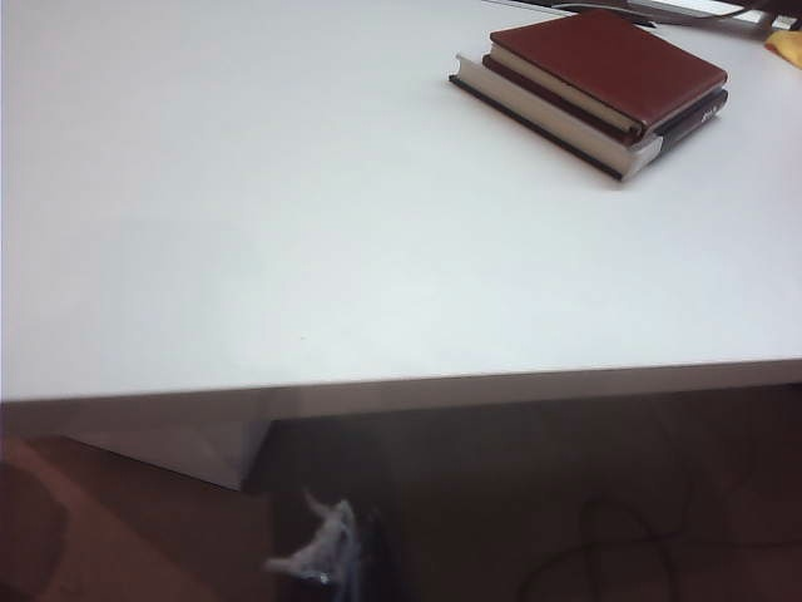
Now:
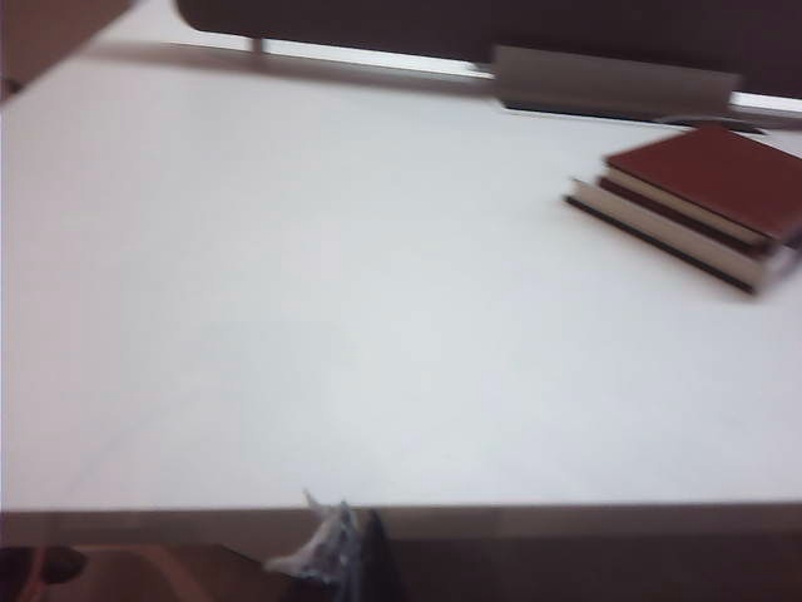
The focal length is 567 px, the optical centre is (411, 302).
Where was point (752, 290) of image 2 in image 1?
[622, 178]
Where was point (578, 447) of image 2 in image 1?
[438, 328]
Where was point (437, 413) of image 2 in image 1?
[294, 297]
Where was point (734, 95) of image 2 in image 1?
out of view
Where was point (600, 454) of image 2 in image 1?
[460, 335]
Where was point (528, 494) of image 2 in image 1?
[383, 375]
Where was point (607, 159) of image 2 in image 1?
[493, 36]
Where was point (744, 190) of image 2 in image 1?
[625, 76]
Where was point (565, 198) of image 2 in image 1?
[449, 78]
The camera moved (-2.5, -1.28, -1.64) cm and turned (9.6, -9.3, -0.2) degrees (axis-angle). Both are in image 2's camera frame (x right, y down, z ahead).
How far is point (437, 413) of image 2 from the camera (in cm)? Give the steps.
In image 1: (294, 297)
Lens distortion: small
With the camera's turn undone = (294, 297) rotated by (-9.6, 9.3, 0.2) degrees = (387, 392)
Disparity in x = 387 - 437 = -50 px
Pixels from centre = 387 - 411 = -24 px
Depth = (focal length * move right - pixels from centre * move ahead) / disparity = (567 * (-2.5) - (-24) * (-1.64)) / (-50) = (-1417.5 - 39.36) / (-50) = -1456.86 / (-50) = 29.1 cm
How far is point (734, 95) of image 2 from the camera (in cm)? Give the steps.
In image 1: out of view, so can't triangulate
Estimated depth: about 83.6 cm
